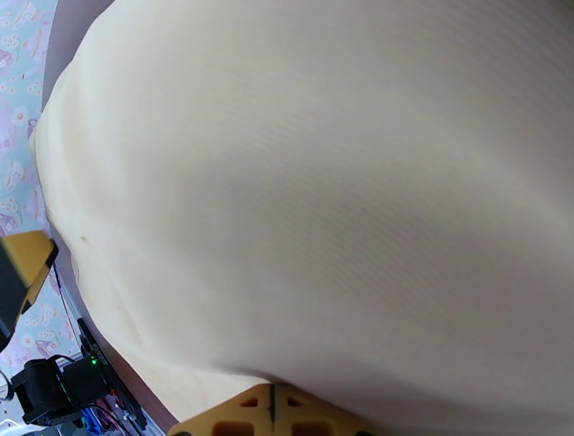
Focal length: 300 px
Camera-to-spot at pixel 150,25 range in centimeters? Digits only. 8.8
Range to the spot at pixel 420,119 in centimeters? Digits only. 4.6
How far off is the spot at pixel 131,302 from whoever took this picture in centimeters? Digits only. 15.4
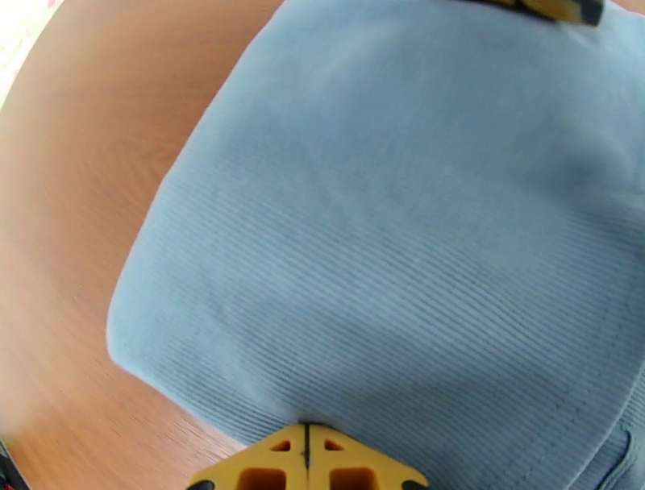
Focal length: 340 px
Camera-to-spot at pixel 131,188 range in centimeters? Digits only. 12.7
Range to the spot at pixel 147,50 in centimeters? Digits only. 14.0
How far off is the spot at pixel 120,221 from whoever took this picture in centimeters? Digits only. 12.7
